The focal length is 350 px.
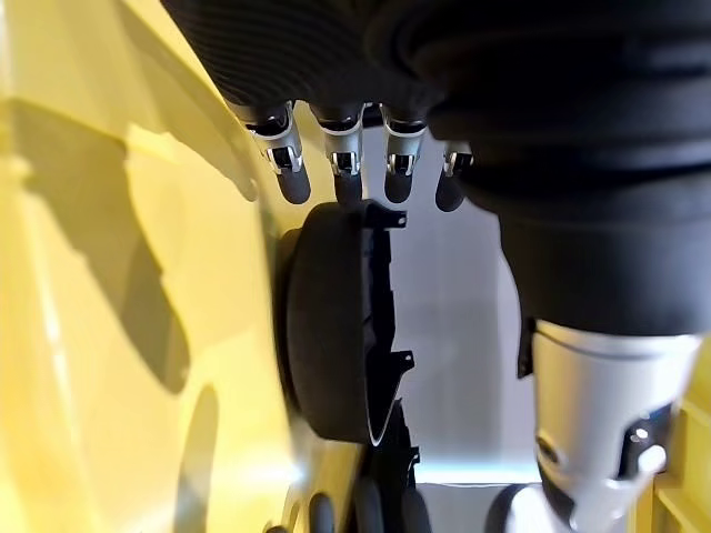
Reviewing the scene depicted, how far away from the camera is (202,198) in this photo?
0.452 ft

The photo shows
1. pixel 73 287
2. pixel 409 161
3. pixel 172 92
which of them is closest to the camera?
pixel 73 287

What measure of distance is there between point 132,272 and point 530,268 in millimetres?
109

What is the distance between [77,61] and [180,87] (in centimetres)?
4.0

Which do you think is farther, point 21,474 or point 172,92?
point 172,92

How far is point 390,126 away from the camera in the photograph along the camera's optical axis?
5.71 inches

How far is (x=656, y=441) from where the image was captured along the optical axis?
0.070m

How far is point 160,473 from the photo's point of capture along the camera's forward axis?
118 millimetres

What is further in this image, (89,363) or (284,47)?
(89,363)

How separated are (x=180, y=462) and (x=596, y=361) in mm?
136

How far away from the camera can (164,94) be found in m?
0.118

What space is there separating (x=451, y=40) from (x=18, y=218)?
0.094 metres

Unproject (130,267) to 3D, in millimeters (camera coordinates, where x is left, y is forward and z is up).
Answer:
(70, 105, 6)

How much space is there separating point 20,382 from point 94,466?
33 mm

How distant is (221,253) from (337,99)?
0.296ft

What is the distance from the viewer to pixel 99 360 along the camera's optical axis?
0.097 metres

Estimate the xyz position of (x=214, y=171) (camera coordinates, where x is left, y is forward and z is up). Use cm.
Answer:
(6.2, 14.5, 4.8)

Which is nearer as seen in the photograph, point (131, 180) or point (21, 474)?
point (21, 474)

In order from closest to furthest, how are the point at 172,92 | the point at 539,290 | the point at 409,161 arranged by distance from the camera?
1. the point at 539,290
2. the point at 172,92
3. the point at 409,161

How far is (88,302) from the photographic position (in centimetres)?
9.3

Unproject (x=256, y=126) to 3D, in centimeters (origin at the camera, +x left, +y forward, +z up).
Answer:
(3.5, 11.3, 5.2)

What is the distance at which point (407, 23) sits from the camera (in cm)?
5.1

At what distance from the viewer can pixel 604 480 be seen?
0.077m
